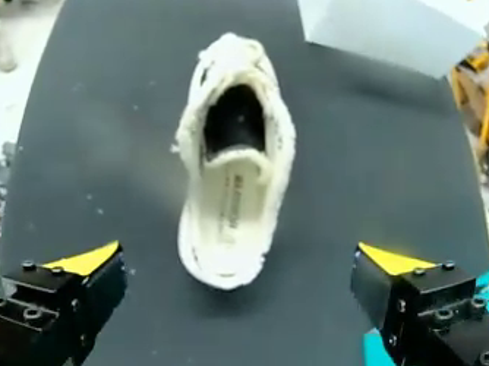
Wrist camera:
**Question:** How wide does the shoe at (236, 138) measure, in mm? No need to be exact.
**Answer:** 95 millimetres

